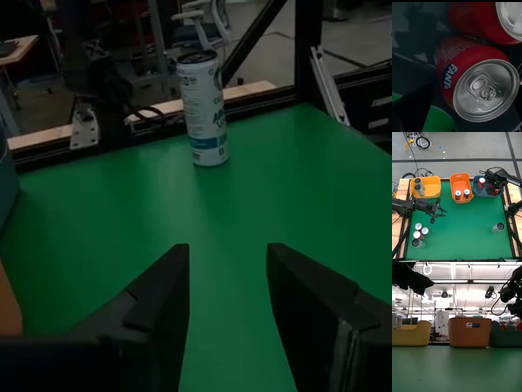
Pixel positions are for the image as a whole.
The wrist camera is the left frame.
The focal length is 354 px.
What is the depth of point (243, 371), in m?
0.271
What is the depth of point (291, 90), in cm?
66.7
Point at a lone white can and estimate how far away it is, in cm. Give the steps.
Location: (203, 109)
Edges: (196, 51), (208, 166)
Span in pixels = √((208 − 196)² + (166 − 51)²) = 116 px
Actual span ≈ 15.7 cm
Distance = focal length × actual span / span in pixels = 354 × 15.7 / 116 = 47.9 cm
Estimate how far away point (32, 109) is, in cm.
332.3
